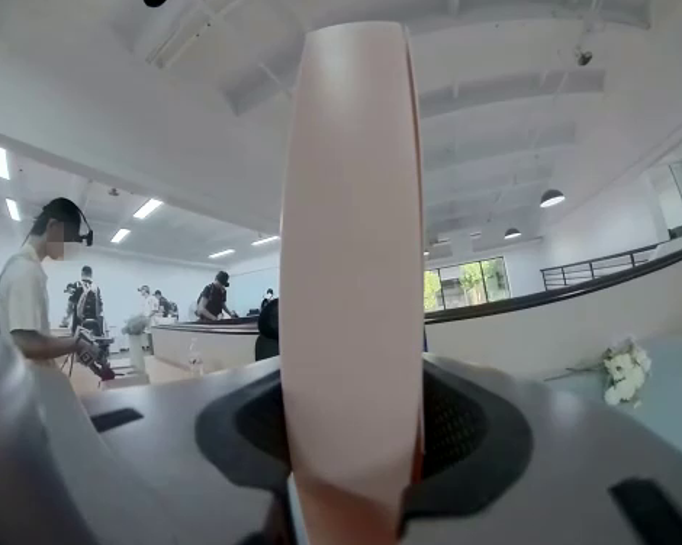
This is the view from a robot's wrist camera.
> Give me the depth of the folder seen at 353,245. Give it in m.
Close to 0.068 meters.
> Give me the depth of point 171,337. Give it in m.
Close to 1.347 meters.
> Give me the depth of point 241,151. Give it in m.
Close to 2.692 meters.
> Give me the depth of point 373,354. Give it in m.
Close to 0.068 meters.
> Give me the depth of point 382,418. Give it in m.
Close to 0.070 meters.
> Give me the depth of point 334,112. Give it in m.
Close to 0.068 meters.
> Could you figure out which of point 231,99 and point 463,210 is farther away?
I think point 463,210.
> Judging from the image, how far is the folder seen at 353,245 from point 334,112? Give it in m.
Roughly 0.051 meters.
